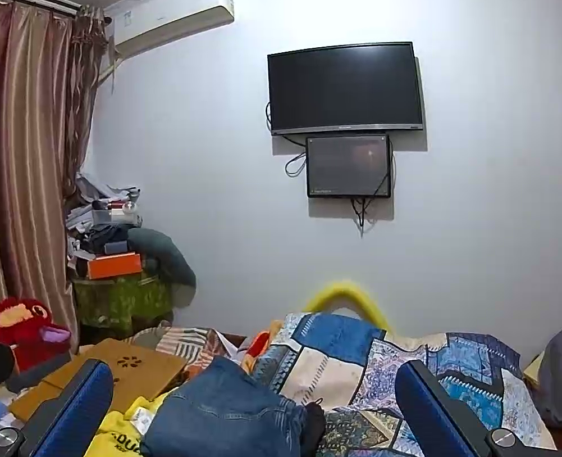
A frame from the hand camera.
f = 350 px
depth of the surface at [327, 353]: 0.81 m
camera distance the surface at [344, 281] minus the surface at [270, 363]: 0.89 m
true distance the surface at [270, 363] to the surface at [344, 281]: 0.95 m
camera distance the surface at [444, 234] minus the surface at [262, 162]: -0.27 m
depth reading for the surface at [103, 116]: 2.08 m
